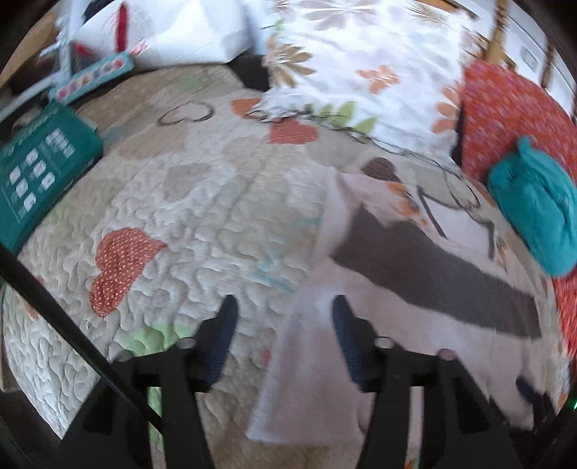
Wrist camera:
distance between the surface at (168, 124) and the surface at (266, 150) - 191 millimetres
the surface at (440, 183) observed depth - 331 millimetres
the surface at (266, 150) camera depth - 301 millimetres
